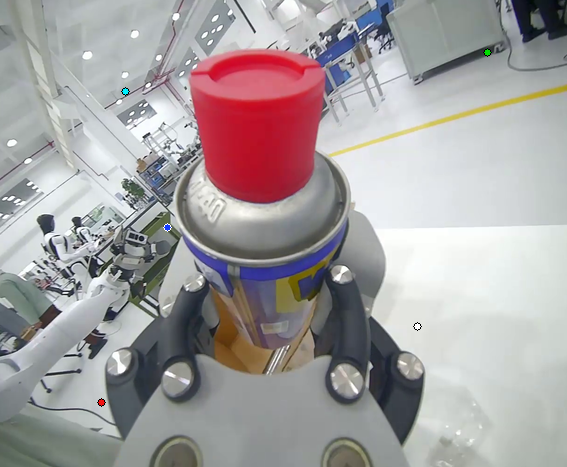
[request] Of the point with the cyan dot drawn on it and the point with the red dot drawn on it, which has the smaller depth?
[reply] The point with the red dot drawn on it
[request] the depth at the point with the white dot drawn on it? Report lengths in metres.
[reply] 0.39 metres
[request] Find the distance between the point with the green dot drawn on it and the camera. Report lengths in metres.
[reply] 2.19 metres
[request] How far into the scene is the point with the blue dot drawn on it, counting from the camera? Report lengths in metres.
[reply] 1.79 metres
